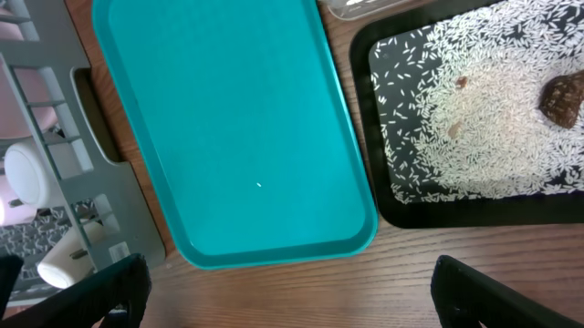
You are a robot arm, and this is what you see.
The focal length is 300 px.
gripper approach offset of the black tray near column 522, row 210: 14.9cm.
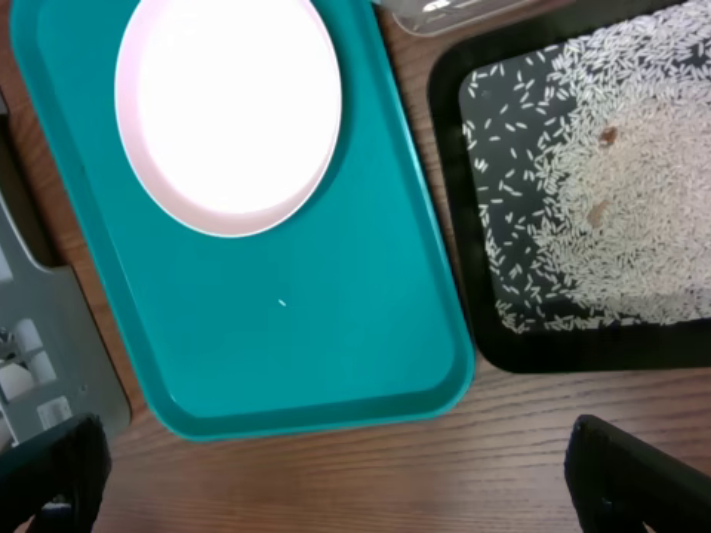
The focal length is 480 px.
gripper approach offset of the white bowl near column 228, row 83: 29.4cm.
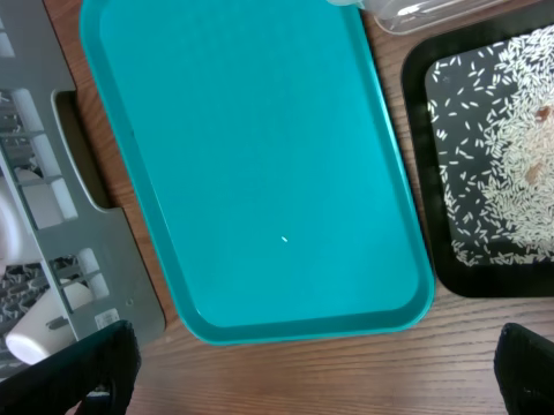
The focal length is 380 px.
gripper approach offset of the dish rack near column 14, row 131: 31.2cm.
